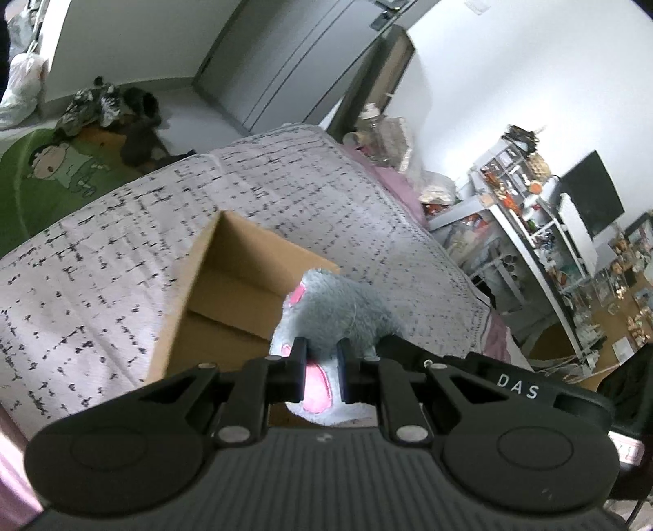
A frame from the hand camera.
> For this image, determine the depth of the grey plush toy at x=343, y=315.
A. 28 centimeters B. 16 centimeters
B. 16 centimeters
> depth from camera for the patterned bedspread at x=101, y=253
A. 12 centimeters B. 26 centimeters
B. 26 centimeters
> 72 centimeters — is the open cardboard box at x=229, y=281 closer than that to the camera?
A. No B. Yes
B. Yes
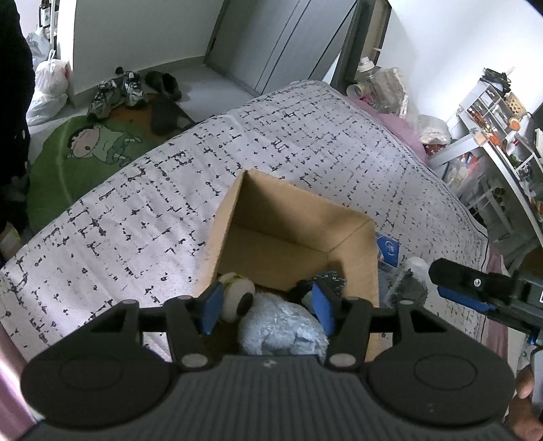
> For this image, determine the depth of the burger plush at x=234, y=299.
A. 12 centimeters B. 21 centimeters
B. 21 centimeters
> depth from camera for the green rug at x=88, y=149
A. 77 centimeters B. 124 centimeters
A. 77 centimeters
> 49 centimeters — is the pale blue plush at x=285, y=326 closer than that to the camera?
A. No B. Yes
B. Yes
